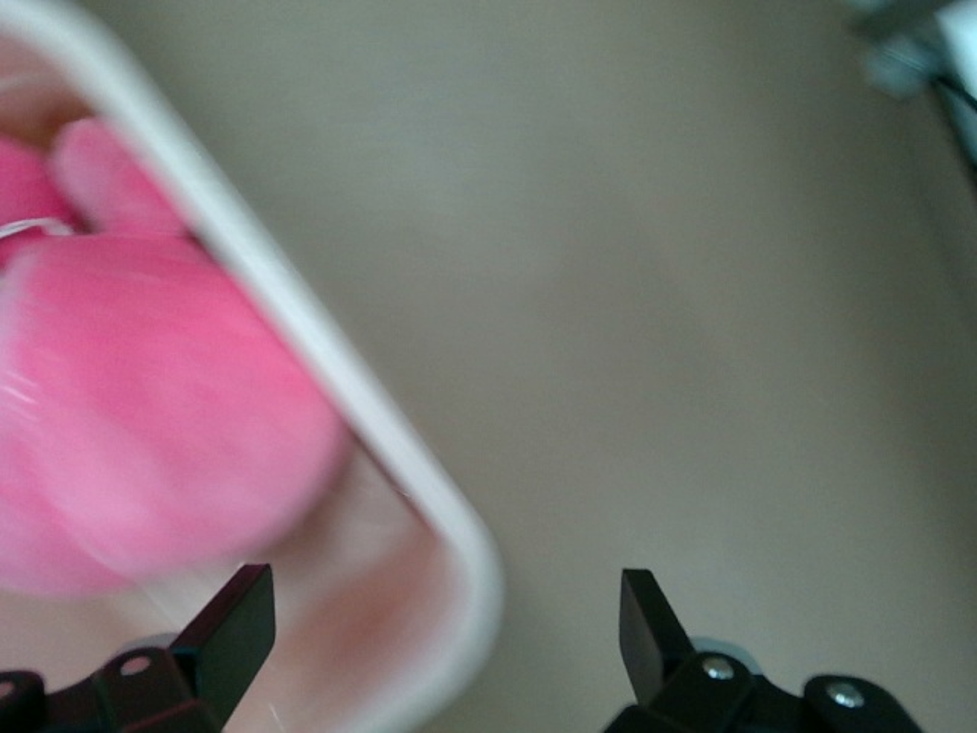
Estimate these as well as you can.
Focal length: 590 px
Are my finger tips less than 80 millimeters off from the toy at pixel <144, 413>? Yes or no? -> no
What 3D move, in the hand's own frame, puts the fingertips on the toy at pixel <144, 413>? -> left 135 millimeters, up 31 millimeters and forward 90 millimeters
